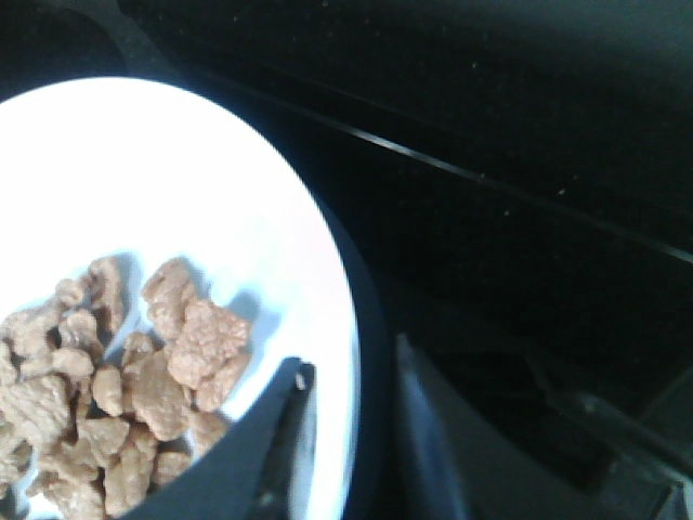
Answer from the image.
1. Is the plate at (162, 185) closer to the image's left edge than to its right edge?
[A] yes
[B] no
[A]
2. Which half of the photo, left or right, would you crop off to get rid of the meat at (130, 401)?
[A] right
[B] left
[B]
